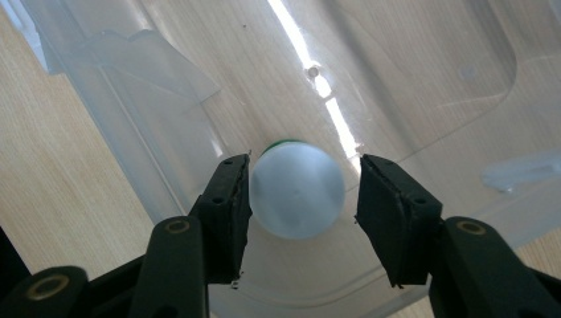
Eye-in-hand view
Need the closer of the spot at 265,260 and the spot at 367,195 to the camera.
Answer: It's the spot at 367,195.
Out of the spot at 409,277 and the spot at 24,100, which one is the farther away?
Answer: The spot at 24,100 is the more distant one.
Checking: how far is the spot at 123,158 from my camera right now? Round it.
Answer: I'd estimate 0.18 meters.
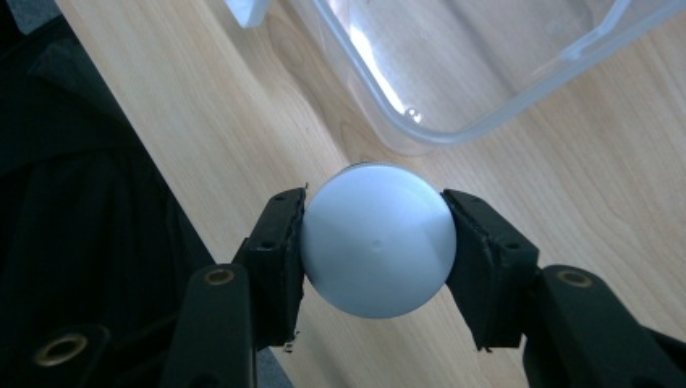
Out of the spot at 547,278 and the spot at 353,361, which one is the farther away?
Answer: The spot at 353,361 is the more distant one.
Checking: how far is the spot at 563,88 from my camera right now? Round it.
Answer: I'd estimate 0.25 meters.
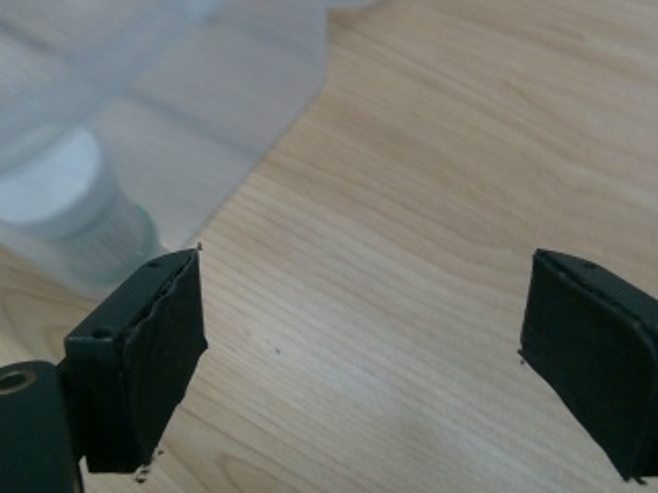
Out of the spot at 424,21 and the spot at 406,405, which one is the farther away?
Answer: The spot at 424,21 is the more distant one.
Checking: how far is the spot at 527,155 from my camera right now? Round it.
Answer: I'd estimate 0.22 meters.
